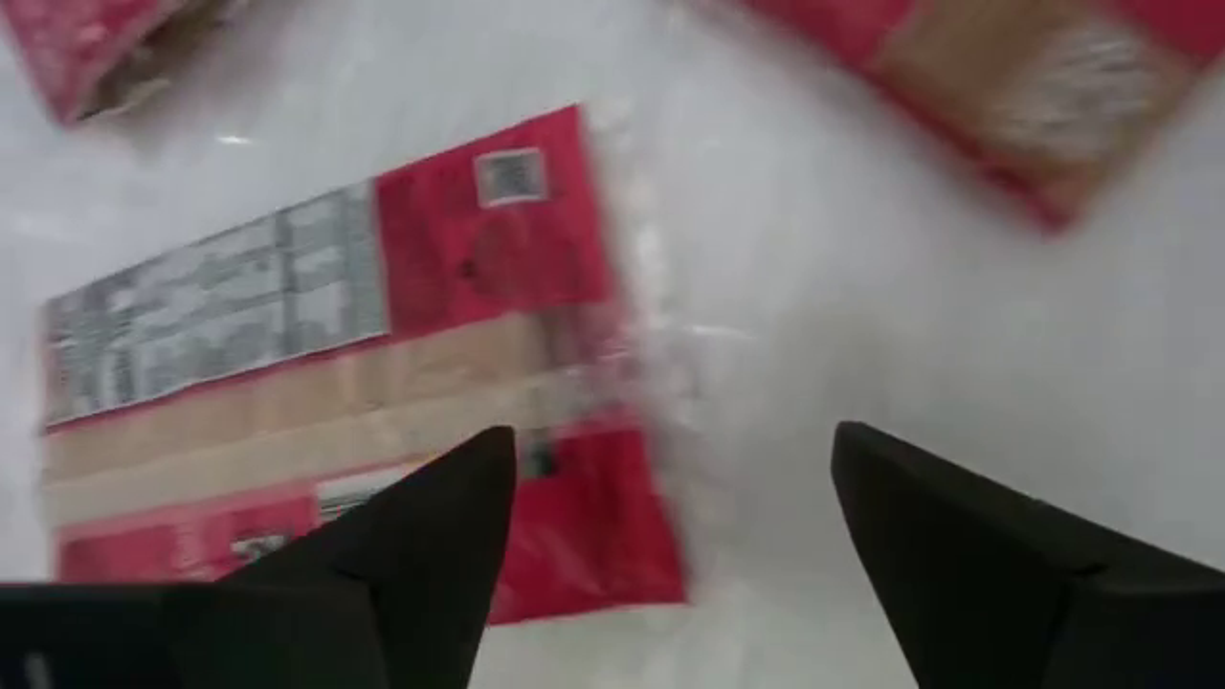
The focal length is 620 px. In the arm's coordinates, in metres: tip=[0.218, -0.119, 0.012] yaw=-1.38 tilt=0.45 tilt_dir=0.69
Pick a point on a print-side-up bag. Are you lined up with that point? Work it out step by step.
Print-side-up bag: pixel (343, 364)
Where the gripper would land: (689, 445)
Error right in the image: about -0.080 m
Error up in the image: about 0.018 m
Image right, in the arm's axes = (cos(yaw), sin(yaw)) = (cos(-1.38), sin(-1.38)) = (0.190, -0.982)
Image up, in the arm's axes = (-sin(yaw), cos(yaw)) = (0.982, 0.190)
Move = error right * image right + error up * image up = -0.080 * (0.190, -0.982) + 0.018 * (0.982, 0.190) = (0.002, 0.082) m
Target = tip + move = (0.218, -0.119) + (0.002, 0.082) = (0.220, -0.037) m
Distance to move = sqrt(0.002^2 + 0.082^2) = 0.082 m
Lined up (within 0.02 m)? 0.082 >= 0.02, so no
